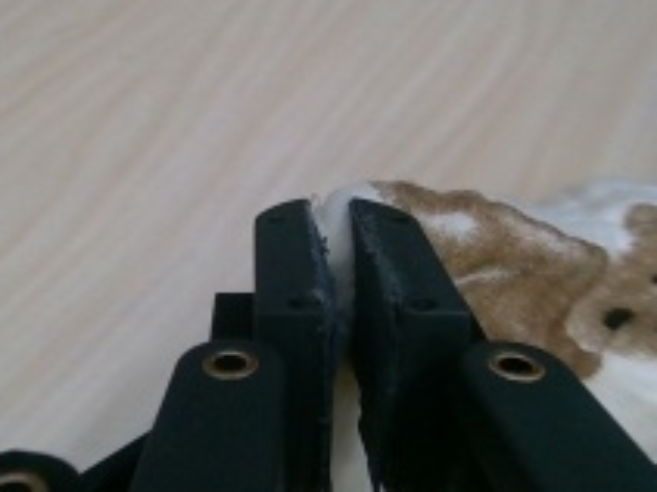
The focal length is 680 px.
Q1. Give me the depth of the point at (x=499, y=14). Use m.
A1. about 0.308 m

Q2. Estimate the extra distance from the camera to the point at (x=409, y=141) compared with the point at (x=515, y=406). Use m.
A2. about 0.191 m

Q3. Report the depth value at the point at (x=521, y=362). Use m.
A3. about 0.074 m

